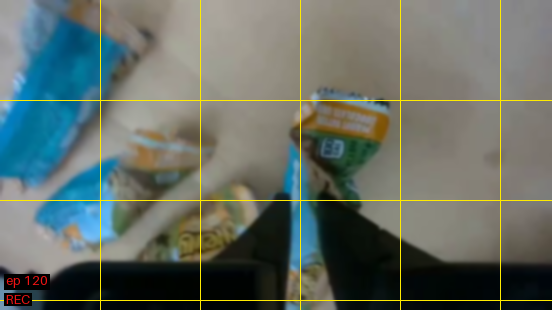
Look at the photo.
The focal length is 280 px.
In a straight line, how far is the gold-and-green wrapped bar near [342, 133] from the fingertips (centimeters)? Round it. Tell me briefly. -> Something like 3 cm.
